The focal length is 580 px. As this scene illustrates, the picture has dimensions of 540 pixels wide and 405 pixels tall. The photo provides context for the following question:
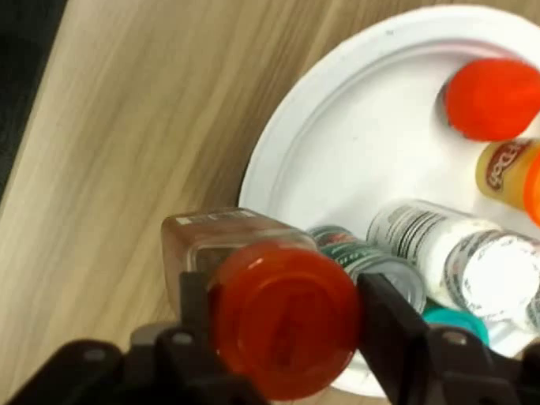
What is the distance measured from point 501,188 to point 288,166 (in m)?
0.116

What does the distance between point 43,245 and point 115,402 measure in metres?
0.208

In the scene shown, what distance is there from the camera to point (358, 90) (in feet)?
1.055

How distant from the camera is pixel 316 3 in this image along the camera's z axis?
31.2 centimetres

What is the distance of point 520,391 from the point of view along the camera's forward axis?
0.122 m

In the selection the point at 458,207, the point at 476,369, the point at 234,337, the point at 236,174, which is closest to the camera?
the point at 476,369

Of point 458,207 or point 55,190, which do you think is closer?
point 55,190

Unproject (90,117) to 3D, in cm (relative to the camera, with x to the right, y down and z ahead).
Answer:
(-9.2, -4.4, 28.9)

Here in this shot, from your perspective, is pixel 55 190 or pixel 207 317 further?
pixel 55 190

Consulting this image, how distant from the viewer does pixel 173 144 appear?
0.305 meters

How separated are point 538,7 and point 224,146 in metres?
0.189

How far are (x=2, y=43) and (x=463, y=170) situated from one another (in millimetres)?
1153

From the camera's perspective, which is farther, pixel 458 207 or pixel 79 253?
pixel 458 207

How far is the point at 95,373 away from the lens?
10.5 cm

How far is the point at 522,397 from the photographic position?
12.1cm

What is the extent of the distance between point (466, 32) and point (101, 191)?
0.203 metres

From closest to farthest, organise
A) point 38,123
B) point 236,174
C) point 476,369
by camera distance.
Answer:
1. point 476,369
2. point 38,123
3. point 236,174

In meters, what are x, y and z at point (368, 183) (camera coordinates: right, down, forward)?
(0.054, -0.010, 0.341)

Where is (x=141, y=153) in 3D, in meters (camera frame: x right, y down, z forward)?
(-0.068, -0.026, 0.300)

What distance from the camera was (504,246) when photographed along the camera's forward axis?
0.275 metres

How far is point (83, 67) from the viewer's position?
0.283 meters

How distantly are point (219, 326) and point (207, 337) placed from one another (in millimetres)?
30

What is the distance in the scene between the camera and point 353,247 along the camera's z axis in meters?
0.299
